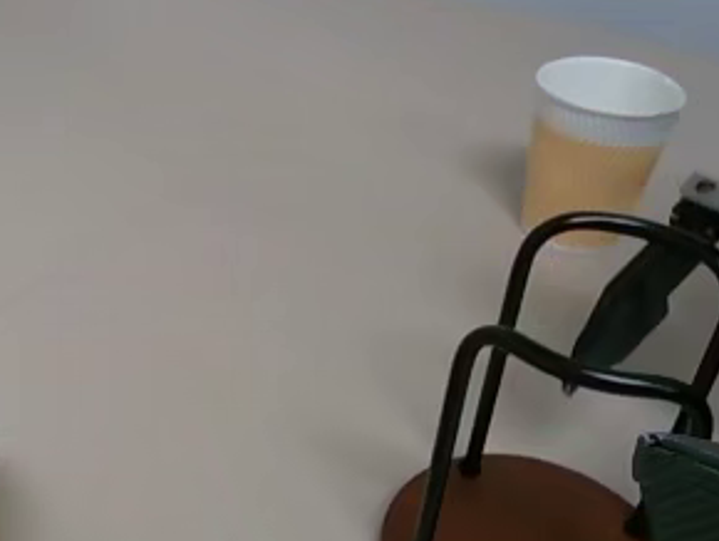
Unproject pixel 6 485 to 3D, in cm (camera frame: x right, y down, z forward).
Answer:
(-13.6, 8.2, 35.7)

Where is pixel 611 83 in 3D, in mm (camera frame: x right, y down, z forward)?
(127, -95, 545)

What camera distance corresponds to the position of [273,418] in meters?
0.399

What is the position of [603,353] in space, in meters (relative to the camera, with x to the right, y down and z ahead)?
(0.080, 0.029, 0.341)

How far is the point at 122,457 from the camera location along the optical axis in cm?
37.4

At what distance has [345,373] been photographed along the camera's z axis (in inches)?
16.80

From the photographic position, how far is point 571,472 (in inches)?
14.81

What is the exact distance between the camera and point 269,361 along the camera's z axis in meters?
0.429

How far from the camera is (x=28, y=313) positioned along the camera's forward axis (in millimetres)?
440

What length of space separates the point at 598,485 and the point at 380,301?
0.470 feet

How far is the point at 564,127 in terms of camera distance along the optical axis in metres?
0.501

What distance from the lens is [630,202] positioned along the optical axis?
0.525 meters

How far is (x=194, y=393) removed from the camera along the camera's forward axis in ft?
1.339
